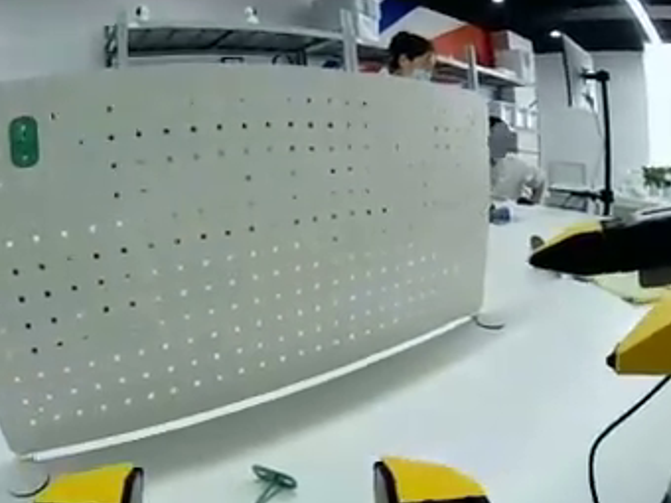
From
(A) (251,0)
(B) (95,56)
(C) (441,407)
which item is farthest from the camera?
(A) (251,0)

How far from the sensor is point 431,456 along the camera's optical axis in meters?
0.37

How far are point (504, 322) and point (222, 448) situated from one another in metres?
0.51

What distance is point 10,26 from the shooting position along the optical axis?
1765 millimetres

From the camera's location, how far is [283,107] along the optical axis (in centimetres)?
40.9

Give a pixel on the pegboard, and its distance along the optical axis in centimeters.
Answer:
(222, 233), 39.5 centimeters

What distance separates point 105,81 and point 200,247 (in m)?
0.18

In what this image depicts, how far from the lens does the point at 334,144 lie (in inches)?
17.91

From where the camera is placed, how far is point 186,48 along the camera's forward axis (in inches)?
95.72

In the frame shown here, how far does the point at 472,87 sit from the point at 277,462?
377.1cm

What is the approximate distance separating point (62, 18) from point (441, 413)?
294.4cm

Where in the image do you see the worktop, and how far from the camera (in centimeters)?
(478, 440), 38.7 centimeters

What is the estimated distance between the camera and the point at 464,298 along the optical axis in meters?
0.67

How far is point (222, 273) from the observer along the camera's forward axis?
403 millimetres

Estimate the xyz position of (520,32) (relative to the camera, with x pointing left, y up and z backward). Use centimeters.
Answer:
(-260.1, 287.7, -464.4)

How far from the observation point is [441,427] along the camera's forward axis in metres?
0.41

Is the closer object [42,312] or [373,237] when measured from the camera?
[42,312]

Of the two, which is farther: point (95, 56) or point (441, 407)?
point (95, 56)

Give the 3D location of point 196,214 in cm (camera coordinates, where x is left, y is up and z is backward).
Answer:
(13.0, 3.6, -37.6)
